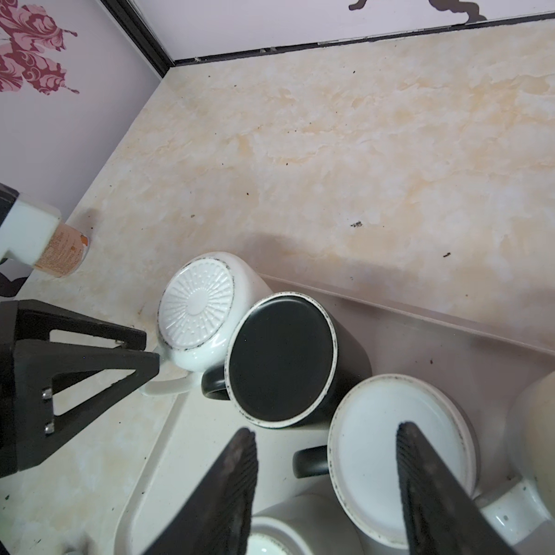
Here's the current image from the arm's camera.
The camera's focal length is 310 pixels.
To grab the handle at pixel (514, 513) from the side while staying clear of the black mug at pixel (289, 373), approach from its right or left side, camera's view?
right
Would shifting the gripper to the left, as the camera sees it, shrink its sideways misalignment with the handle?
no
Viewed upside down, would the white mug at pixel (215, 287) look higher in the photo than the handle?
no
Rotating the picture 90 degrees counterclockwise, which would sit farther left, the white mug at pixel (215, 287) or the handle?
the white mug
